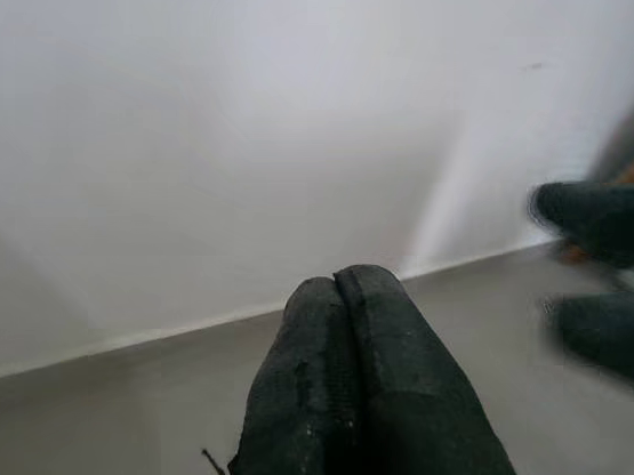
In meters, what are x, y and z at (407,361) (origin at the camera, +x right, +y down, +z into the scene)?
(0.013, 0.017, 0.065)

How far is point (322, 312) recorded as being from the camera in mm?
78

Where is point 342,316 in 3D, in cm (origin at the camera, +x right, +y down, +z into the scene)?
(0.4, 1.3, 7.8)

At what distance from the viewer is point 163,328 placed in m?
0.895

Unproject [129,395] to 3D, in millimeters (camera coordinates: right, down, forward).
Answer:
(-353, 298, 858)

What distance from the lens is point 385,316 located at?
0.074 meters

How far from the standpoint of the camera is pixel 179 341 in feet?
3.069

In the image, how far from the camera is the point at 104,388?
33.83 inches

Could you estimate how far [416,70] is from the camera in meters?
0.826

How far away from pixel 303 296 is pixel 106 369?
3.050 ft

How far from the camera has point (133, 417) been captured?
0.833m

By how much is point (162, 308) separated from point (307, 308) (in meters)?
0.844

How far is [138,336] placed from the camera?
877 millimetres

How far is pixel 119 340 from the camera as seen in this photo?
0.863 m
